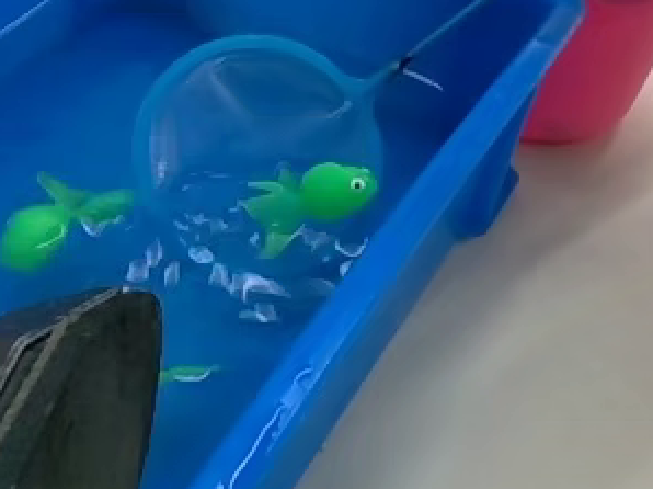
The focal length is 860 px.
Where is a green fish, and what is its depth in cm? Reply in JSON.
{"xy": [336, 189], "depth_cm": 25.5}
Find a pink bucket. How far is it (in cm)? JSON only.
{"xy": [608, 73], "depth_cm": 30.2}
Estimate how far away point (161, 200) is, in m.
0.256
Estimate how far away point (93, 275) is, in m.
0.248
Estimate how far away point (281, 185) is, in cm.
26.2
